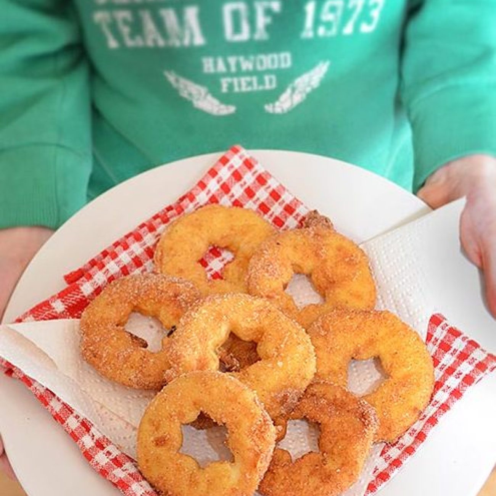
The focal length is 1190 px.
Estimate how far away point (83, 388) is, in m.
0.638
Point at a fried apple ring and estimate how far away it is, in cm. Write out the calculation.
Position in the image: (247, 326)
Edge pixels: (181, 319), (313, 376)
Span in the image = sqrt((313 - 181)^2 + (376 - 319)^2) = 144 px
Physical span: about 7.5 cm
Depth = focal length * physical span / span in the image = 1190 * 7.5 / 144 = 62.0 cm
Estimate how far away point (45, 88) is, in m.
0.767
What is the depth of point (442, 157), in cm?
72.7
